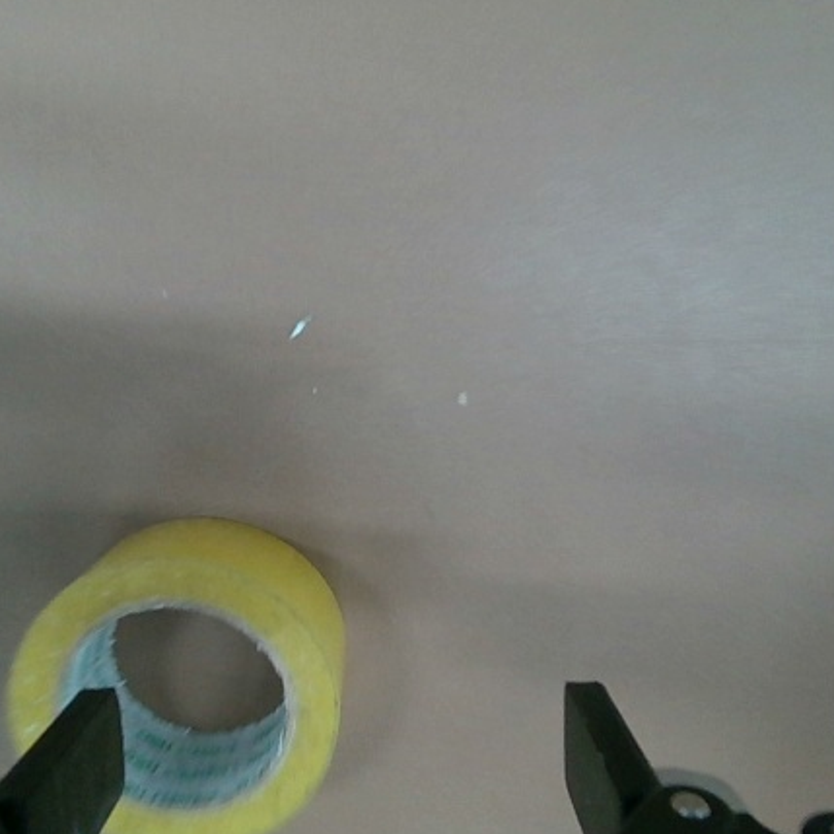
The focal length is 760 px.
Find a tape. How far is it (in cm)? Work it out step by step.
Position in the image: (205, 792)
Edge pixels: (81, 578), (310, 797)
Apparent size = sqrt((310 - 81)**2 + (797 - 578)**2) = 317 px
Physical size ~ 10.6 cm
Depth = focal length * physical size / apparent size = 760 * 10.6 / 317 = 25.4 cm
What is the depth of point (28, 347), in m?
0.28
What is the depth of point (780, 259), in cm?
27.4
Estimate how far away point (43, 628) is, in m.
0.24
